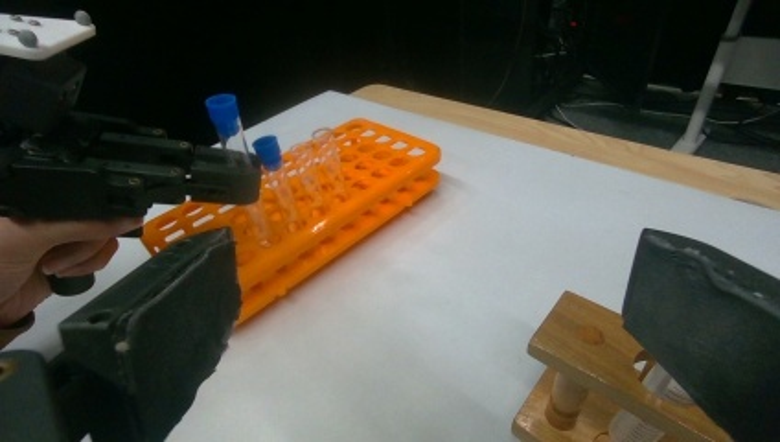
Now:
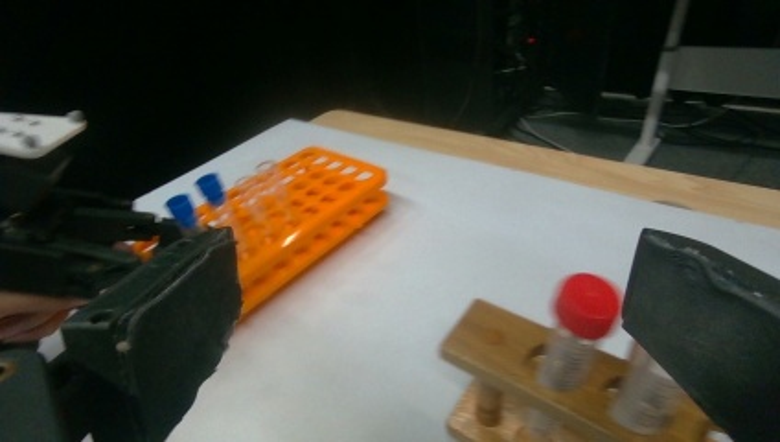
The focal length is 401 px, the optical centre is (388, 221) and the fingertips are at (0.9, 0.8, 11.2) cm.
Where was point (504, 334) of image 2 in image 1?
[604, 333]
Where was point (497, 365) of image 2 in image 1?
[598, 367]
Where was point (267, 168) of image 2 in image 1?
[322, 135]
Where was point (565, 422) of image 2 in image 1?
[669, 433]
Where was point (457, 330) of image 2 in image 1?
[547, 325]
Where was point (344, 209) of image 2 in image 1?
[395, 185]
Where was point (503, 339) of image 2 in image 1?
[603, 339]
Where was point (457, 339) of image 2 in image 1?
[548, 335]
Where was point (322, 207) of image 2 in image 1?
[372, 182]
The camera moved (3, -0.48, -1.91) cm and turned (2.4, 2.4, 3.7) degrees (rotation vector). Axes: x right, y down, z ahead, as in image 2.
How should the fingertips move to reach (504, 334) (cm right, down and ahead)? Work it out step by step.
Match in image 1: (604, 333)
Lens distortion: small
Without the rotation = (604, 333) rotated by (-2.4, -2.4, -3.7) degrees = (592, 335)
Shift in x = 592 - 504 = 88 px
Pixels from centre = 592 - 388 = 204 px
Depth = (focal length * move right - pixels from centre * move ahead) / shift = (401 * 3 - 204 * (-1.91)) / 88 = (1203 - (-389.64)) / 88 = 1592.64 / 88 = 18.1 cm
Right of the camera = (x - centre x) * depth / focal length = (504 - 388) * 18.1 / 401 = 5.2 cm
Down from the camera = (y - centre y) * depth / focal length = (334 - 221) * 18.1 / 401 = 5.1 cm
Offset = (right, down, depth) - fingertips = (5.2, 5.1, 18.1) - (0.9, 0.8, 11.2) = (4.3, 4.3, 6.9) cm
Between the fingers? no
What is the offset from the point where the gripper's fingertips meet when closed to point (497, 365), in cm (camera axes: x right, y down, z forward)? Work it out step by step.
Match in image 1: (598, 367)
Lens distortion: small
Without the rotation = (598, 367) rotated by (-2.4, -2.4, -3.7) degrees = (589, 370)
Shift in x = 589 - 497 = 92 px
Pixels from centre = 589 - 388 = 201 px
Depth = (focal length * move right - pixels from centre * move ahead) / shift = (401 * 3 - 201 * (-1.91)) / 92 = (1203 - (-383.91)) / 92 = 1586.91 / 92 = 17.2 cm
Right of the camera = (x - centre x) * depth / focal length = (497 - 388) * 17.2 / 401 = 4.7 cm
Down from the camera = (y - centre y) * depth / focal length = (365 - 221) * 17.2 / 401 = 6.2 cm
Offset = (right, down, depth) - fingertips = (4.7, 6.2, 17.2) - (0.9, 0.8, 11.2) = (3.8, 5.4, 6.0) cm
Between the fingers? no
